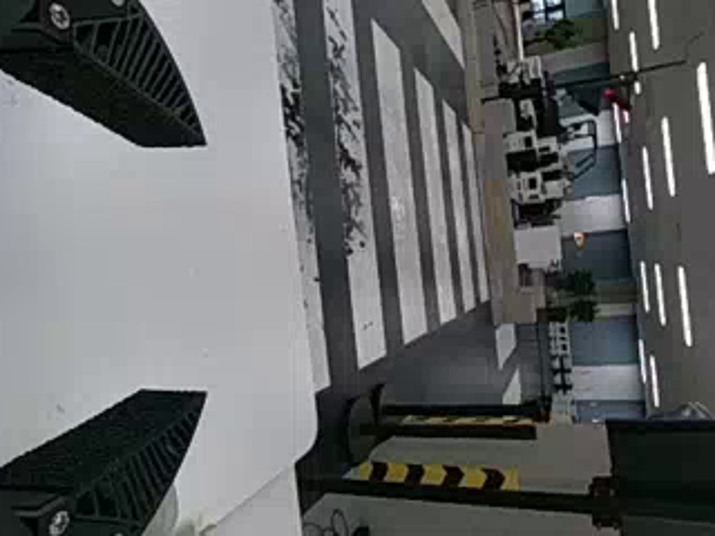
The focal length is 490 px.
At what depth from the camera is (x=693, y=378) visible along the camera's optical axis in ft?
23.62

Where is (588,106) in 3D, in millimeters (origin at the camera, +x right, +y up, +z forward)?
(2892, 2028, 5923)

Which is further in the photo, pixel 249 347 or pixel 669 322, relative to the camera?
pixel 669 322

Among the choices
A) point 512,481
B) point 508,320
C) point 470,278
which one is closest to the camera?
point 512,481

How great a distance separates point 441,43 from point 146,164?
5377mm

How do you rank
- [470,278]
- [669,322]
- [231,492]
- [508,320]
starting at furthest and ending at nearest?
[669,322]
[508,320]
[470,278]
[231,492]

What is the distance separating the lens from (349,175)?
2733 mm

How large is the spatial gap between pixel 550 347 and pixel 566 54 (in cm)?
845.7

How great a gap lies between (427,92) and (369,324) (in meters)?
2.63

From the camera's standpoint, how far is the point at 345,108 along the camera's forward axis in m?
2.75

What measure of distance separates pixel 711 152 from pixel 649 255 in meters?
5.73

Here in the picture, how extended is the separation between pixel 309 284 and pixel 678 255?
7480 mm

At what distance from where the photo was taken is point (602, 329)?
534.92 inches

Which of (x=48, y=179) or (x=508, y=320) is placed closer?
(x=48, y=179)

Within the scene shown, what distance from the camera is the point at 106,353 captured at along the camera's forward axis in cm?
42.9

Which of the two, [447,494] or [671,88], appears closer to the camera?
[447,494]

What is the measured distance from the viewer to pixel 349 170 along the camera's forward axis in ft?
8.99

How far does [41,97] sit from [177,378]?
0.28 metres

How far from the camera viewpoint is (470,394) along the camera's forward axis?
4861mm

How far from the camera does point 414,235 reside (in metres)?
3.71

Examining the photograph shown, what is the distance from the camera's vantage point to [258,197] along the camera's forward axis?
2.129 ft

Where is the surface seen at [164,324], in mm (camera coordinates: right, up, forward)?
(-191, -57, 488)

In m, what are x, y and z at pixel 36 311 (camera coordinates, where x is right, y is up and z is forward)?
(-0.246, -0.033, 0.379)
